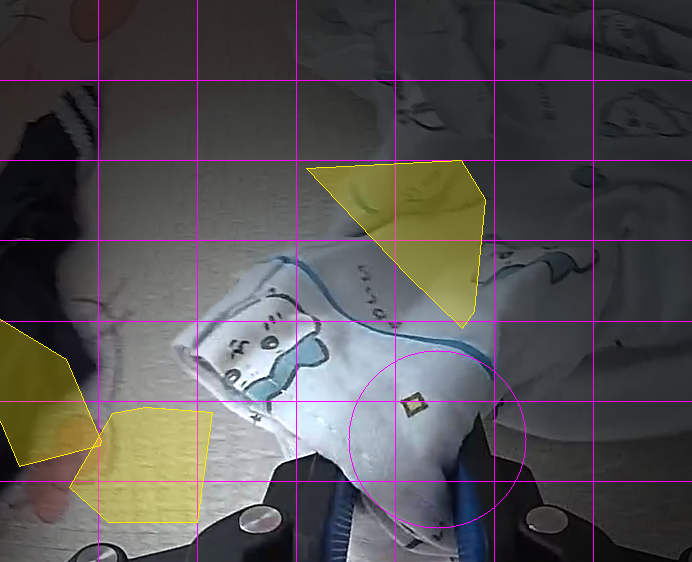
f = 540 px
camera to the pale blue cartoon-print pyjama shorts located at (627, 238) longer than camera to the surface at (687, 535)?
Yes.
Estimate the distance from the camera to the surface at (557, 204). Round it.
About 0.16m.
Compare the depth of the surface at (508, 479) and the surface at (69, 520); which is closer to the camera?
The surface at (508, 479).
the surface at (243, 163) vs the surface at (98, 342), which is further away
The surface at (243, 163).
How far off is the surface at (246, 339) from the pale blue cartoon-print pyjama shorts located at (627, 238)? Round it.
About 0.11m.
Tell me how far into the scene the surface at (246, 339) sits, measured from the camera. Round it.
About 0.12m.
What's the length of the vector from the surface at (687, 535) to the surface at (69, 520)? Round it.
About 0.20m.
